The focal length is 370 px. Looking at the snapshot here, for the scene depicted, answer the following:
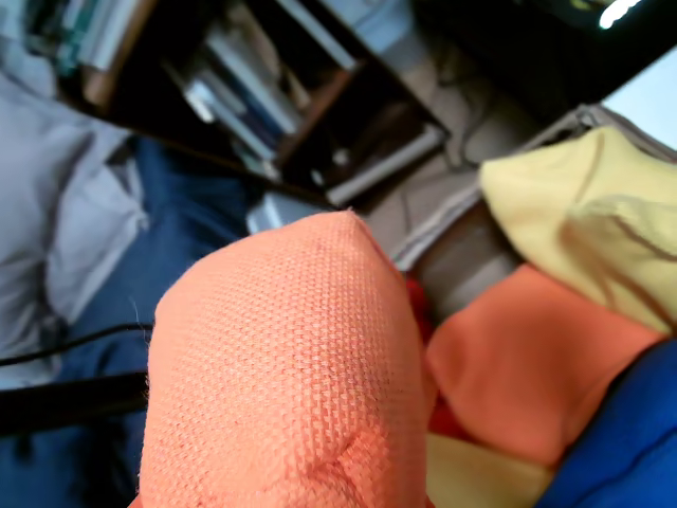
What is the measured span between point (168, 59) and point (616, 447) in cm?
64.6

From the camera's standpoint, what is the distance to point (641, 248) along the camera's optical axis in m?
0.09

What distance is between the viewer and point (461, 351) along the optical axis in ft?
0.47

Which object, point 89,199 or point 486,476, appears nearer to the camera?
point 486,476

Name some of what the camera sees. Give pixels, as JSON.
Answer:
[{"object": "plump orange cloth bag", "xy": [276, 372]}]

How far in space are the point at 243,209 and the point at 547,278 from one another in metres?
0.63

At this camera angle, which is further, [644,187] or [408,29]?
[408,29]

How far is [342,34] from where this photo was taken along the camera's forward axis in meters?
0.50

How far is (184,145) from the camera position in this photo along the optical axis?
586 mm

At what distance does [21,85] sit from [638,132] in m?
0.98

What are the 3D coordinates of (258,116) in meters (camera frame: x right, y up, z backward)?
(-0.124, 0.228, -0.590)

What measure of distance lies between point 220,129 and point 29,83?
1.482 feet

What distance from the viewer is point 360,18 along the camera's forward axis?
2.123 feet

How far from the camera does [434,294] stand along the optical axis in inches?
7.74

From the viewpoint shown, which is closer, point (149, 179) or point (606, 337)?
point (606, 337)

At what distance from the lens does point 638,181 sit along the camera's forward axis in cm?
10.5

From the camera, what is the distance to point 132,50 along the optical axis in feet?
1.49

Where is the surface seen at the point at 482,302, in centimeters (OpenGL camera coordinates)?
(5.9, -1.7, -14.8)
